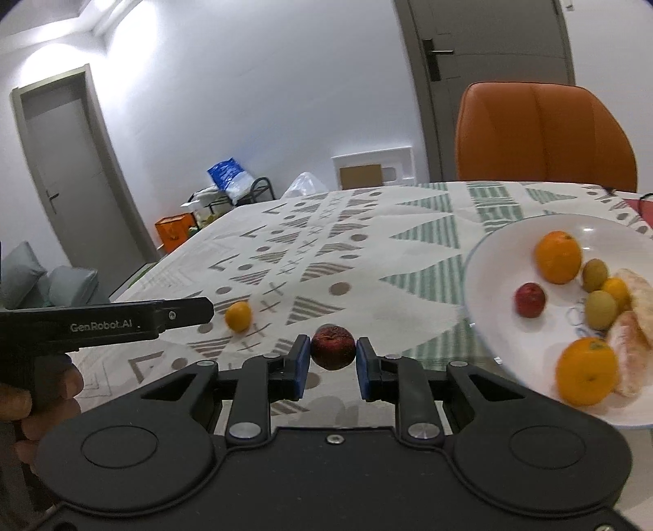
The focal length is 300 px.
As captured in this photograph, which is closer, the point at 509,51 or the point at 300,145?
the point at 509,51

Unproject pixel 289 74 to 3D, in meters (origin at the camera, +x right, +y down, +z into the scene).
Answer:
(-0.261, -1.116, 1.469)

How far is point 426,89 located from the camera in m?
1.307

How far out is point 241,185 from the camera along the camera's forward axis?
5.947ft

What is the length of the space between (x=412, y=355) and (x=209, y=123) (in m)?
2.130

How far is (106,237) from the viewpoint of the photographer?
6.875 ft

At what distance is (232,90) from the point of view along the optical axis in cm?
161.0

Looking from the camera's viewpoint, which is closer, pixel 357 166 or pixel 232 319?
pixel 232 319

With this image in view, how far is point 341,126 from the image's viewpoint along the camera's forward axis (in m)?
1.575

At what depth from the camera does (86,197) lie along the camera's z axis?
1.881 m

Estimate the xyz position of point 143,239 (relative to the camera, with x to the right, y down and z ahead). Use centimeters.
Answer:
(-175.4, -27.6, 237.7)

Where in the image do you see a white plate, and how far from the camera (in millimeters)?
(490, 262), 206 millimeters

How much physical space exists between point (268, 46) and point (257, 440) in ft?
6.310

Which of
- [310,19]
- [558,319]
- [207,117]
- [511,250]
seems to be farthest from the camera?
[207,117]

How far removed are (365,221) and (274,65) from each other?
160.9 cm

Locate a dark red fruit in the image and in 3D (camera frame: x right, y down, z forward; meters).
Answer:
(333, 346), at (-0.001, 0.032, 0.125)

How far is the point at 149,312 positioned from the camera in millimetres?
140

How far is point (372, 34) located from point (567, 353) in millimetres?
1666

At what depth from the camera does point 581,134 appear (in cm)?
47.9
